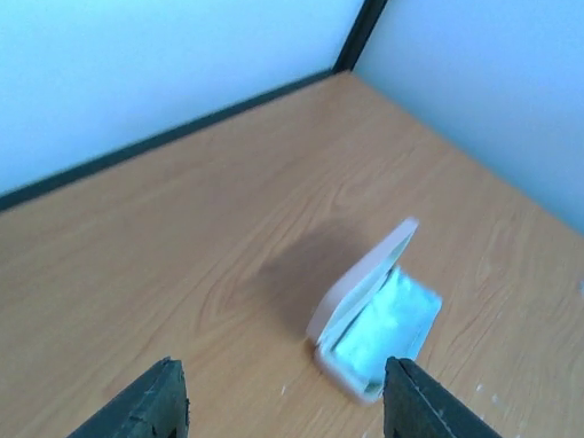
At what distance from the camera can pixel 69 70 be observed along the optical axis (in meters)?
0.396

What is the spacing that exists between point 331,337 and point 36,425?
246 millimetres

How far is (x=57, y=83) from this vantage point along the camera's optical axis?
39.5cm

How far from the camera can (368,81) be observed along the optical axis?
2.914ft

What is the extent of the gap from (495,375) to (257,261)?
0.277 metres

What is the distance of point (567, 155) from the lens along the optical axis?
74.9 centimetres

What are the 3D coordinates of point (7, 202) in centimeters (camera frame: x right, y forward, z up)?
(-26.6, 40.8, 1.6)

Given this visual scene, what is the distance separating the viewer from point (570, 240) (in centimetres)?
72.1

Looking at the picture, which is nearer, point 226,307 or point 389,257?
point 226,307

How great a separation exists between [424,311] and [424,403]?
0.431 m

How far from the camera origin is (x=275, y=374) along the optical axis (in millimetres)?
382

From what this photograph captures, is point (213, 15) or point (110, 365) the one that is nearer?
point (110, 365)

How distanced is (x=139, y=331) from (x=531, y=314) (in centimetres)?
46.9

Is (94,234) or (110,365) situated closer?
(110,365)

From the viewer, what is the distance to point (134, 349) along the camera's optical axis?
1.150 ft

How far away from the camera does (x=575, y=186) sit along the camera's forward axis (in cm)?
76.0

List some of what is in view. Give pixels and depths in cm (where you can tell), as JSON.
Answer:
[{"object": "case", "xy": [356, 294]}, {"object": "pale blue cloth", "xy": [384, 323], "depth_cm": 45.6}]

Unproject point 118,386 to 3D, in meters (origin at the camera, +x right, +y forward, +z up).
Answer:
(-0.130, 0.327, -0.125)
